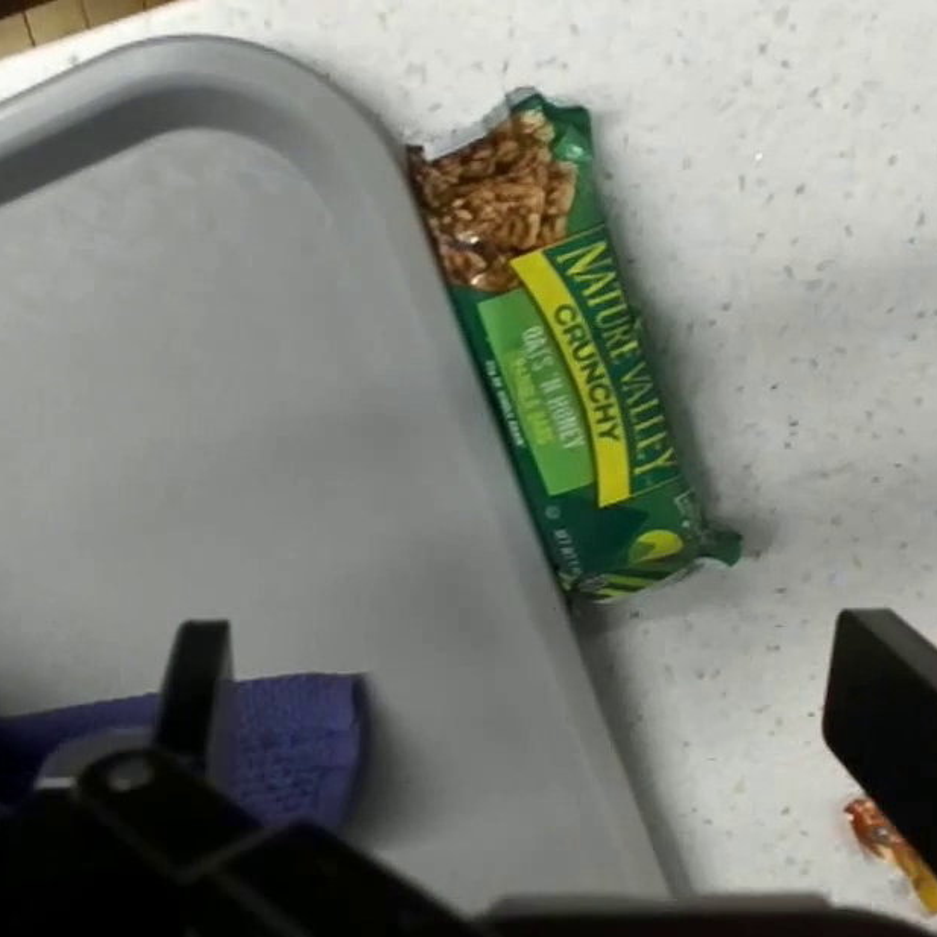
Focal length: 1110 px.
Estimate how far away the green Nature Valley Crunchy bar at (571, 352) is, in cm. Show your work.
True span ≈ 12.6 cm
Edge pixels: (488, 121), (654, 584)
Apparent span = √((654 - 488)² + (584 - 121)²) = 492 px
Distance = focal length · true span / apparent span = 1110 · 12.6 / 492 = 28.4 cm
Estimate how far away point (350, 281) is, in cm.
28.9
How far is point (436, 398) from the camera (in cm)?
28.9
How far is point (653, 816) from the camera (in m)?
0.338
